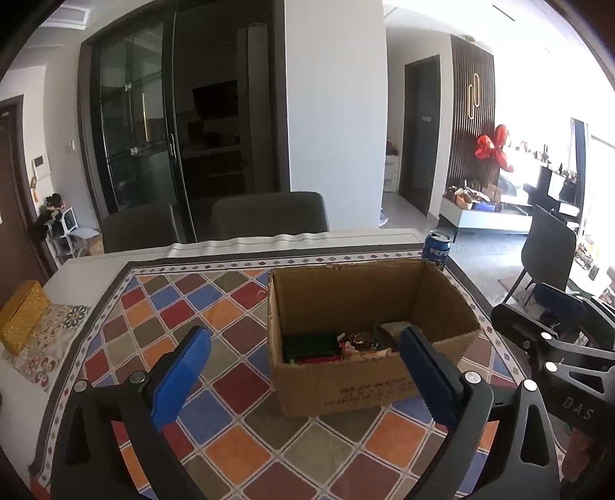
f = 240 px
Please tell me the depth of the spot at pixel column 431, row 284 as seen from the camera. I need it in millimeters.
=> 307 millimeters.
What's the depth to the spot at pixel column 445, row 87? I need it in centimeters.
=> 166.0 centimeters.
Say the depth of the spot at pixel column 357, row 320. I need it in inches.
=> 14.3 inches.
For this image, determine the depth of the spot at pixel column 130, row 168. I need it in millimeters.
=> 1262 millimeters.
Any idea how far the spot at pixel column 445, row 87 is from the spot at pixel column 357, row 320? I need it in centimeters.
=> 272.5 centimeters.
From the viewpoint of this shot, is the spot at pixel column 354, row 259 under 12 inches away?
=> No.
